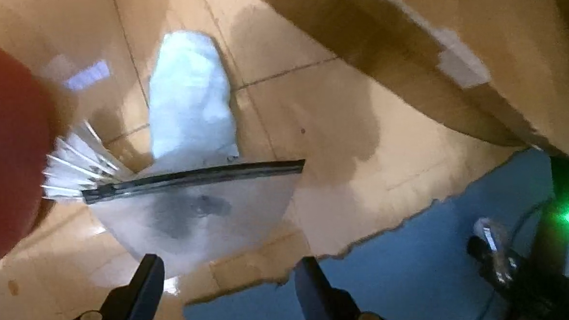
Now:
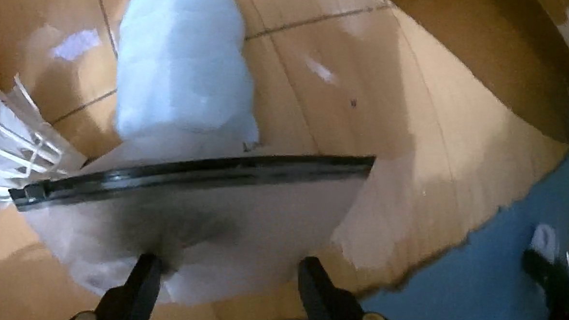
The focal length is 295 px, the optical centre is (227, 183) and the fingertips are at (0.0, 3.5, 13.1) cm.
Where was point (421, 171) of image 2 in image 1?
[355, 174]
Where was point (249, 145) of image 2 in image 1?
[232, 158]
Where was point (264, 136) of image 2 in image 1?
[242, 152]
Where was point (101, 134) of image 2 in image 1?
[140, 155]
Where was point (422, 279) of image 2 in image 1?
[362, 252]
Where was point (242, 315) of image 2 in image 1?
[231, 275]
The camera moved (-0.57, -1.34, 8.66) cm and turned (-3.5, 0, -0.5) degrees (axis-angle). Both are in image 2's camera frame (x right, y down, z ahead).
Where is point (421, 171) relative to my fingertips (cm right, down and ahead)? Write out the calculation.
Same point in image 1: (355, 174)
Lens distortion: too large to triangulate
Depth ≈ 15.1 cm
Right of the camera ≈ 11.8 cm
Down from the camera ≈ -0.7 cm
Offset = (right, down, depth) − fingertips = (11.8, -0.7, 15.1) − (0.0, 3.5, 13.1) = (11.8, -4.2, 2.0) cm
Between the fingers? no
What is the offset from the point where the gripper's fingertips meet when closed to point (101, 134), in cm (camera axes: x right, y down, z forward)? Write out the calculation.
Same point in image 1: (140, 155)
Lens distortion: too large to triangulate
Depth ≈ 14.7 cm
Right of the camera ≈ -6.8 cm
Down from the camera ≈ -2.6 cm
Offset = (right, down, depth) − fingertips = (-6.8, -2.6, 14.7) − (0.0, 3.5, 13.1) = (-6.8, -6.1, 1.6) cm
Between the fingers? no
